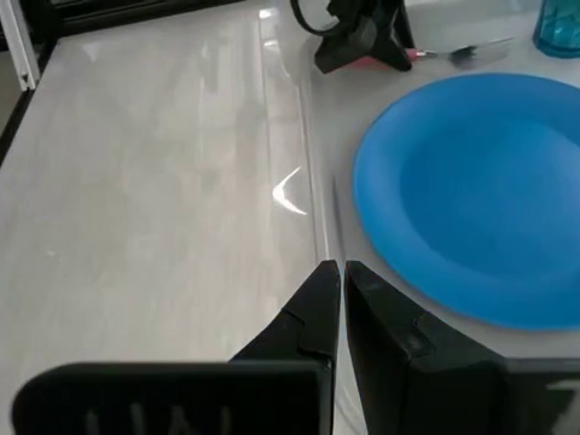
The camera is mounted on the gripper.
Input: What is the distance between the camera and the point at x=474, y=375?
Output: Measured from the camera, the point at x=474, y=375 is 37 mm away.
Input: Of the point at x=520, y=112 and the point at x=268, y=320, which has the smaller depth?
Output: The point at x=520, y=112 and the point at x=268, y=320 differ in depth, and the closer of them is the point at x=268, y=320.
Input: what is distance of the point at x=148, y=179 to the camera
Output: The camera is separated from the point at x=148, y=179 by 414 mm.
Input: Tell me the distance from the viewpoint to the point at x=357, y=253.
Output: The scene depth at the point at x=357, y=253 is 321 mm.
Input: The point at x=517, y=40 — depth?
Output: Seen from the camera, the point at x=517, y=40 lies at a depth of 423 mm.
